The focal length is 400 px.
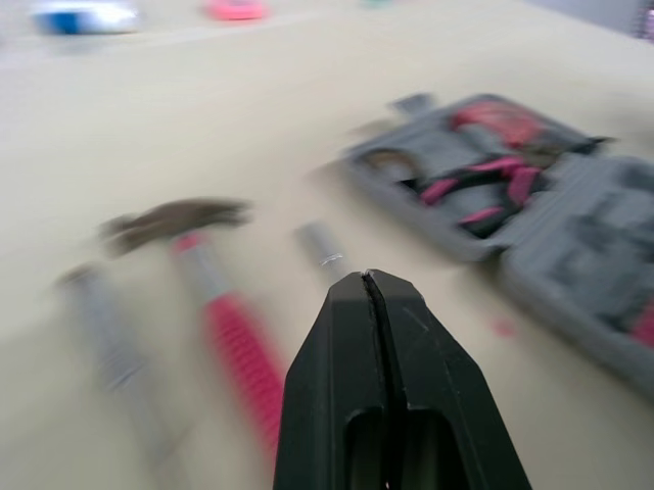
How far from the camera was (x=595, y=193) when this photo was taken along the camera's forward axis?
0.902 feet

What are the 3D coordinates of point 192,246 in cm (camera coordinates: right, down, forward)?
(-7.3, 0.0, 21.4)

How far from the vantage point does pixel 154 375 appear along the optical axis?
0.534 feet

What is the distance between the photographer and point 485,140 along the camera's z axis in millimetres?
311

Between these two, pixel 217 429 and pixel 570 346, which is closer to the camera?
pixel 217 429

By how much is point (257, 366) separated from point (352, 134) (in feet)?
0.669

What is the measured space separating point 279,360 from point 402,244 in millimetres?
98

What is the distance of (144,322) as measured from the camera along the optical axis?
0.180 meters

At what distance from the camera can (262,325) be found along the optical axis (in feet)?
0.606

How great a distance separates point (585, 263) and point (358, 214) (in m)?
0.131

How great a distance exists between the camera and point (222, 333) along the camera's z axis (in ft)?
0.566

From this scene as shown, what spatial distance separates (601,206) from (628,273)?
64mm

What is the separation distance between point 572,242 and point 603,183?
83 mm

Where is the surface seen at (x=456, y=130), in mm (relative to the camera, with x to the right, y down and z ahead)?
(102, -94, 322)

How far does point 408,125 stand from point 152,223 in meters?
0.202

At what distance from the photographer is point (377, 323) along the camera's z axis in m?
0.074

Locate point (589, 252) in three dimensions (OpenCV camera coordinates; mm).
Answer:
(150, 4, 231)

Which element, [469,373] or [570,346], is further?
[570,346]

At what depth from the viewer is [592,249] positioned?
0.766 feet

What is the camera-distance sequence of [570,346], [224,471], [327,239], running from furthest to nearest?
[327,239] > [570,346] > [224,471]

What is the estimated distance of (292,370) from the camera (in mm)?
67

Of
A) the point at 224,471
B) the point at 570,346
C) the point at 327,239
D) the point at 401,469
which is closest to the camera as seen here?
the point at 401,469

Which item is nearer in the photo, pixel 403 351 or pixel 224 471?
pixel 403 351
